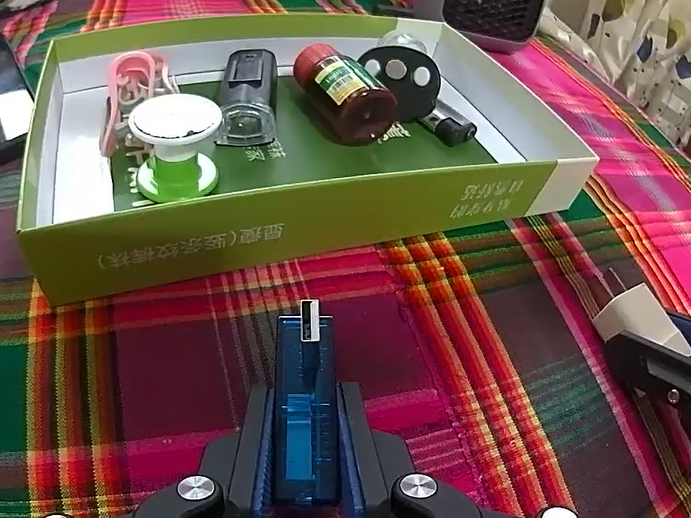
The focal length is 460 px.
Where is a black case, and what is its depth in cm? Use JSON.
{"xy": [248, 94], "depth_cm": 18.9}
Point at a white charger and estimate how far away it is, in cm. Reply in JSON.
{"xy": [639, 320], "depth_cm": 14.5}
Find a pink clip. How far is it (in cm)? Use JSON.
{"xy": [132, 87], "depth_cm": 18.0}
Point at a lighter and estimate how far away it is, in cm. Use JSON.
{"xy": [444, 128], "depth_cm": 22.1}
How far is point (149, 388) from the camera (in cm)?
12.8
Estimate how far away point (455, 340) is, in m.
0.153
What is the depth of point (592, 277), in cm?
18.2
